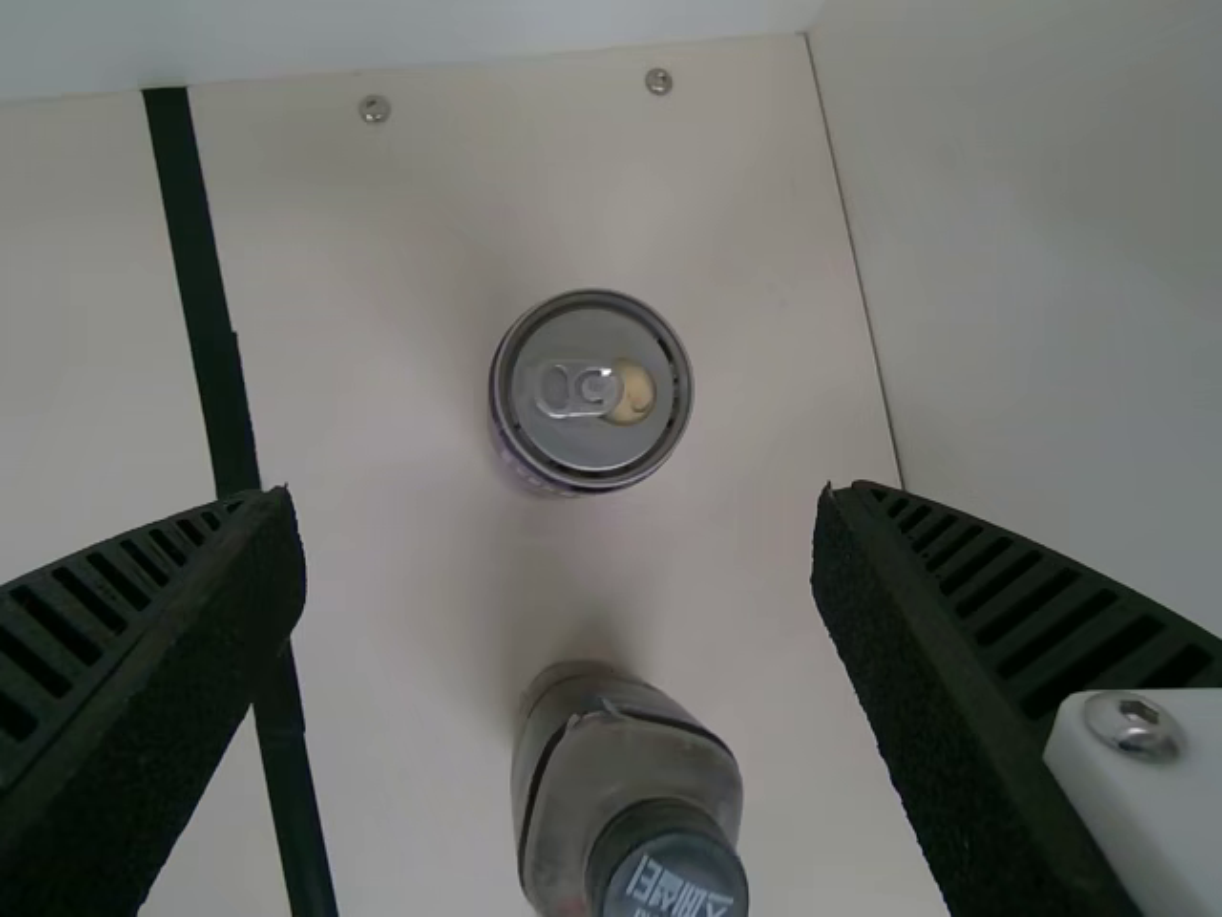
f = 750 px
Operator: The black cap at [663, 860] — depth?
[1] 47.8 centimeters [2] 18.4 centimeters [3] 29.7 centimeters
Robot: 2
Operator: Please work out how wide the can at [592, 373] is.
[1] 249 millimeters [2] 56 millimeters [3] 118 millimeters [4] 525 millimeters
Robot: 2
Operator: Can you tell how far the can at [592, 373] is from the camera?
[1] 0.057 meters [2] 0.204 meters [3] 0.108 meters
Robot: 2
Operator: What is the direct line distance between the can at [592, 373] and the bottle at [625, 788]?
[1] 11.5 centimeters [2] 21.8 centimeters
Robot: 1
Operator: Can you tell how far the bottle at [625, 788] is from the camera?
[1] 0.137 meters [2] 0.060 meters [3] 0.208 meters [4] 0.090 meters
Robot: 3
